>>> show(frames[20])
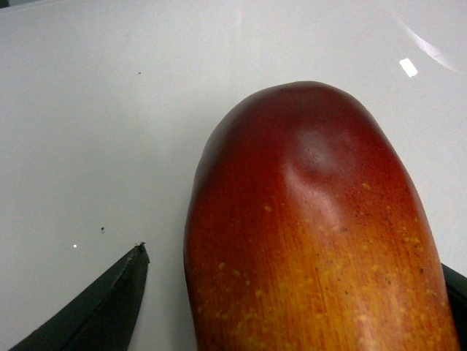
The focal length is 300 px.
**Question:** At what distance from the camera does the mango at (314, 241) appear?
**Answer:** 61mm

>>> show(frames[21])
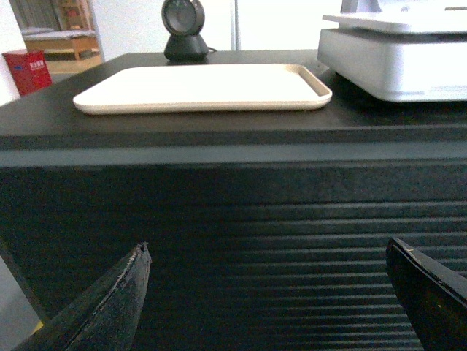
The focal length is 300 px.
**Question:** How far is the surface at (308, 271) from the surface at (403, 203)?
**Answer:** 135mm

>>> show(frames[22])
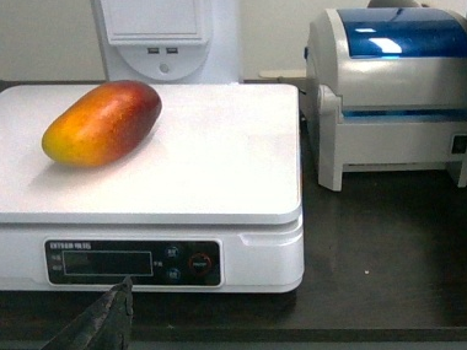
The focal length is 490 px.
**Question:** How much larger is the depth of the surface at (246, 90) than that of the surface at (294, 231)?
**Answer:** 202mm

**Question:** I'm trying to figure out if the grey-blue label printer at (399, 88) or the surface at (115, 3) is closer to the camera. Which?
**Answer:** the grey-blue label printer at (399, 88)

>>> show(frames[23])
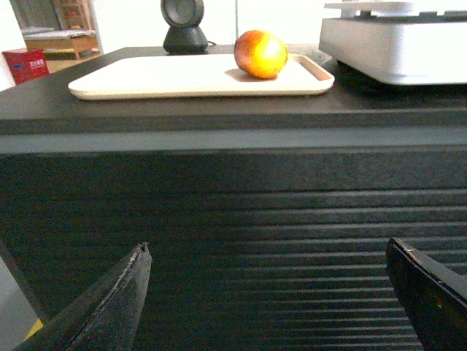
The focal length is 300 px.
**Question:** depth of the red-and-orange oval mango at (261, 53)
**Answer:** 361mm

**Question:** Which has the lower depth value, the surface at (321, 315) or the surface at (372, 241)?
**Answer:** the surface at (372, 241)

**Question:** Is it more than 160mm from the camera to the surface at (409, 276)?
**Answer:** no

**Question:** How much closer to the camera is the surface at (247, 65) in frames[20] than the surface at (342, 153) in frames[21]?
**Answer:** 157mm

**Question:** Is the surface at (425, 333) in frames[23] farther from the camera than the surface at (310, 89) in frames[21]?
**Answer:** no

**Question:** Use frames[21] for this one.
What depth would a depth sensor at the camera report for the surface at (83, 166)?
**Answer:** 303mm

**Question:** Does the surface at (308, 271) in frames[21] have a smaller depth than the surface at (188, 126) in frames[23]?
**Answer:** no

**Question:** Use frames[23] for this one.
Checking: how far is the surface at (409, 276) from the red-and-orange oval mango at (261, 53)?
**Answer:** 336mm

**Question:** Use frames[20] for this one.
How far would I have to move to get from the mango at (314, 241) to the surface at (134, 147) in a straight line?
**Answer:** 87mm

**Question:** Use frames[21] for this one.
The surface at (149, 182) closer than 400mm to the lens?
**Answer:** yes

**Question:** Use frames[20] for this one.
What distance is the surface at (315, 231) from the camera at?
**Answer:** 61mm

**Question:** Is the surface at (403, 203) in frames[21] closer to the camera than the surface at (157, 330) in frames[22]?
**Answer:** yes

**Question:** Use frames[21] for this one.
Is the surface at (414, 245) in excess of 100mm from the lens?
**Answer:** yes

